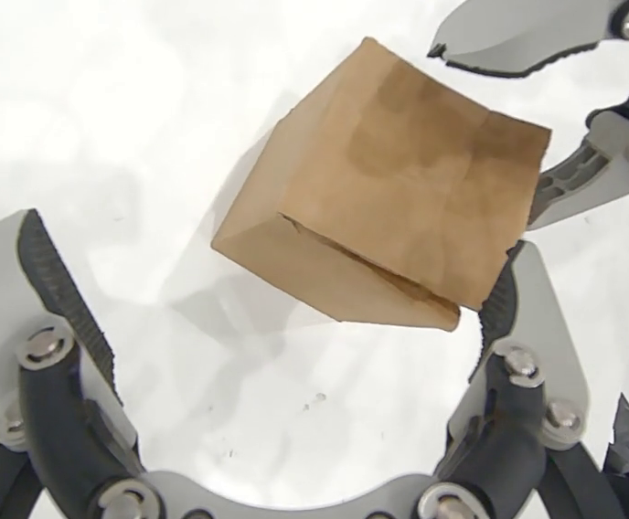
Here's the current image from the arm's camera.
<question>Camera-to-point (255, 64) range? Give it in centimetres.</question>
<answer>22.4 centimeters</answer>
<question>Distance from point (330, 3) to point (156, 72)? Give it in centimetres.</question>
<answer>11.9 centimeters</answer>
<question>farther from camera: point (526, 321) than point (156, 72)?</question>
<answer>No</answer>
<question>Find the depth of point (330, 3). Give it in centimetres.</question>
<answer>25.1 centimeters</answer>
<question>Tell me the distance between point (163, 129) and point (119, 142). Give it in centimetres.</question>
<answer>2.1 centimeters</answer>
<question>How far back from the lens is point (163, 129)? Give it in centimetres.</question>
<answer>19.8 centimeters</answer>
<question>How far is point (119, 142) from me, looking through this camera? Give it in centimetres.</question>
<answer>18.8 centimeters</answer>
